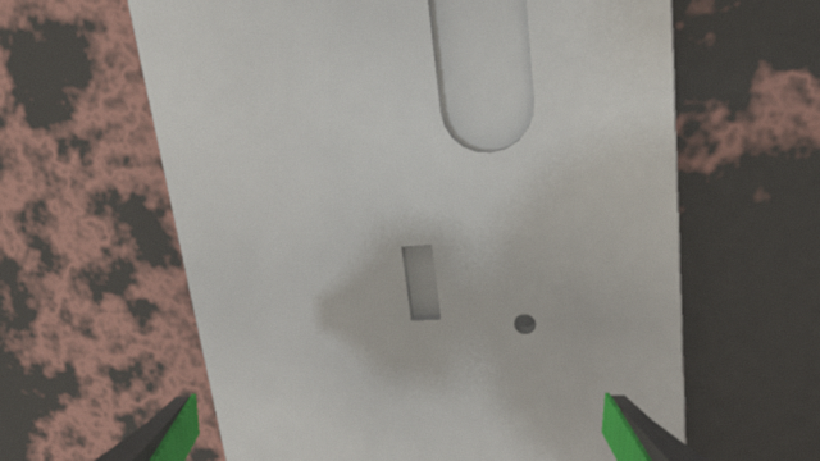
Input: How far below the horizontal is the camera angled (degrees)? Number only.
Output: 71
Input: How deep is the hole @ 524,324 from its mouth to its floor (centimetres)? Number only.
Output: 0.5
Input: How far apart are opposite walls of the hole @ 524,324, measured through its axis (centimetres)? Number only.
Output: 0.5
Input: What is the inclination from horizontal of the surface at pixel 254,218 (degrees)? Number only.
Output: 0
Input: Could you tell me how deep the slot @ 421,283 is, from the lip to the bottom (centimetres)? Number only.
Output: 0.3
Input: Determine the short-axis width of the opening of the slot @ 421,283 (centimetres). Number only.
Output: 0.8
